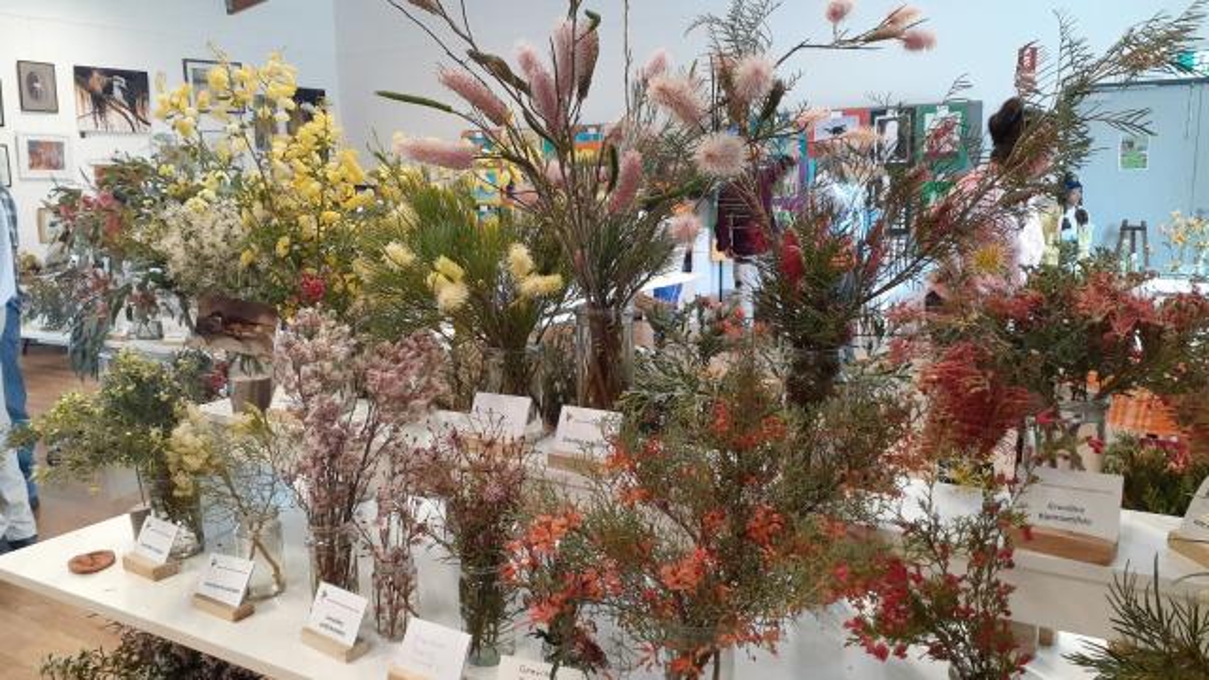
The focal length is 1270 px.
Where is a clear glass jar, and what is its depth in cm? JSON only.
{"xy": [486, 614], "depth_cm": 158.8}
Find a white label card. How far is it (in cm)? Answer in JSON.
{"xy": [1075, 503], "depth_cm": 138.8}
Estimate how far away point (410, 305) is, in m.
1.87
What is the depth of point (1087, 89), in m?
1.44
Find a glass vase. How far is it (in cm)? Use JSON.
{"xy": [603, 356], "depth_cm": 172.5}
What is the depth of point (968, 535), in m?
1.34
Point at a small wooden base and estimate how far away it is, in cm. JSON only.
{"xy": [1068, 544], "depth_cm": 139.3}
